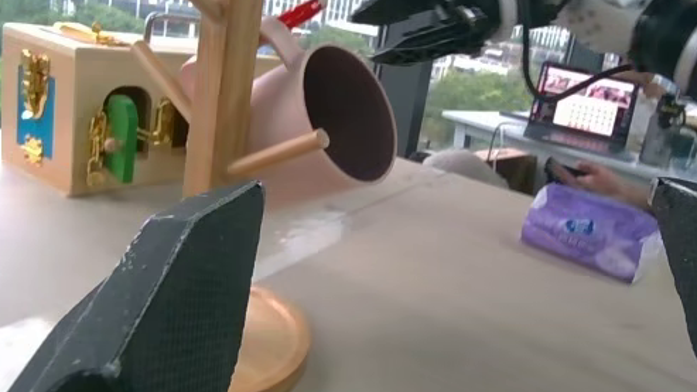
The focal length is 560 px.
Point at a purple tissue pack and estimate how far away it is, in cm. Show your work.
Position in the image: (598, 232)
Opposite edges: (532, 206), (641, 249)
Size in pixels = √((641 − 532)² + (249 − 206)²) = 117 px
Real size ≈ 11.3 cm
Distance = focal length × real size / size in pixels = 560 × 11.3 / 117 = 54.1 cm
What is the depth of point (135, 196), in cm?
49.9
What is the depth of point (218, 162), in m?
0.255
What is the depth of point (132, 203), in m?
0.483
